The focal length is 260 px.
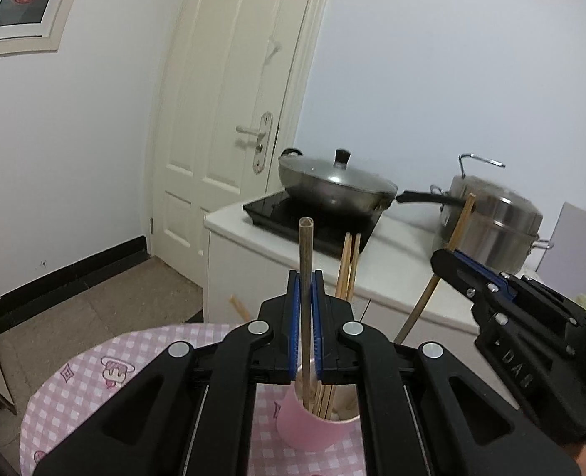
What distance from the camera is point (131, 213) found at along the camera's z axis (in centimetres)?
144.6

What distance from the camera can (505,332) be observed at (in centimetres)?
7.6

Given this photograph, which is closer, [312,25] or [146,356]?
[146,356]

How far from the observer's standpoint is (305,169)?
0.570 metres

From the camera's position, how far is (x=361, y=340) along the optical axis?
0.244ft

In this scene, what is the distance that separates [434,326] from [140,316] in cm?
129.5

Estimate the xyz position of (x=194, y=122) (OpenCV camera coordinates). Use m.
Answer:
(-0.501, -0.562, 1.121)

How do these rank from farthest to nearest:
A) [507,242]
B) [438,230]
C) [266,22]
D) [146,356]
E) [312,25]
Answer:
[266,22] → [312,25] → [438,230] → [507,242] → [146,356]

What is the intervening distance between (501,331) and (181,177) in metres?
1.425

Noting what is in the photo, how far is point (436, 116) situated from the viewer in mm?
681

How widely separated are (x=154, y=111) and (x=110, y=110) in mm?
280

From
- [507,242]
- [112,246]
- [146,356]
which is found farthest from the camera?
[112,246]

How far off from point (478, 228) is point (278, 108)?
81.1cm

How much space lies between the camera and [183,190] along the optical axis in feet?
4.234

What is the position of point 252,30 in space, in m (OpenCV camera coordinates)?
(-0.189, -0.882, 0.835)

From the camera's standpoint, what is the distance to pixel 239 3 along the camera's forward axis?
31.76 inches

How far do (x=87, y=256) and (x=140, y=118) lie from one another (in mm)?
904

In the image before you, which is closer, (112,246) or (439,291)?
(439,291)

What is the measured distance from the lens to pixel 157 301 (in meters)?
1.267

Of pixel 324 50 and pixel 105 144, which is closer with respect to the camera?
pixel 324 50

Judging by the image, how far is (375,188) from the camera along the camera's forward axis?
547 millimetres

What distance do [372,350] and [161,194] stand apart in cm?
158.0

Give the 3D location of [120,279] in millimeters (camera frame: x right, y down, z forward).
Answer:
(-1057, 281, 1309)
